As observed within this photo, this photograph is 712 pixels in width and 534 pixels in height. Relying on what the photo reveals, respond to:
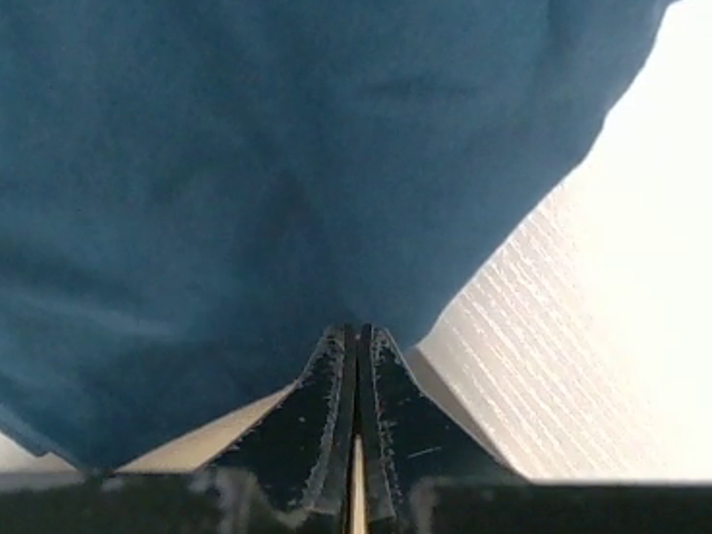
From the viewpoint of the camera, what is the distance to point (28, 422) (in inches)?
8.03

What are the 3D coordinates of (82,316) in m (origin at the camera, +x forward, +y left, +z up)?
(0.183, 0.066, -0.012)

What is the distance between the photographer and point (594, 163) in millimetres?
169

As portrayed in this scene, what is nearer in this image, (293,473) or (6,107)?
(293,473)

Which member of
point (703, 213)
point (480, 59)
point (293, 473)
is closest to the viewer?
point (293, 473)

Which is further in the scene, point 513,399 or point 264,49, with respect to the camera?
point 513,399

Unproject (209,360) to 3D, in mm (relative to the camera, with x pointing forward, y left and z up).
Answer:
(183, 35, -23)

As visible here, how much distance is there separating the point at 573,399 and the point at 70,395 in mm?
129

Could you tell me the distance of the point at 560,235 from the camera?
0.578 ft

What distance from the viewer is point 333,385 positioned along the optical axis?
0.358 ft

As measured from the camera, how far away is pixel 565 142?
0.155 metres

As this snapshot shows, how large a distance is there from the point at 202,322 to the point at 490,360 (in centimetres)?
7.2

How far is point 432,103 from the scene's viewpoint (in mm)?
151

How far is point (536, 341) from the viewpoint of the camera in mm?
186

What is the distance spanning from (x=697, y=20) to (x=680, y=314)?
0.067 metres

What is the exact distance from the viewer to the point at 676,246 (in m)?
0.172

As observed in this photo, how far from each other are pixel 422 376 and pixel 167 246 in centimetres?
7.2

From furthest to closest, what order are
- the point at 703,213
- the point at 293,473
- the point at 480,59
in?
the point at 703,213 > the point at 480,59 > the point at 293,473

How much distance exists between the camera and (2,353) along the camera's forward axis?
0.193m

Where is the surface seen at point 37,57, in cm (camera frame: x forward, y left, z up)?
(16.4, 6.9, 4.6)

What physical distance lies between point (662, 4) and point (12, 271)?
0.155 metres

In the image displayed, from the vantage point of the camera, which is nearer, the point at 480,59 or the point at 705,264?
the point at 480,59

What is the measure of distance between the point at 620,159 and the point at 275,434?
0.111 meters
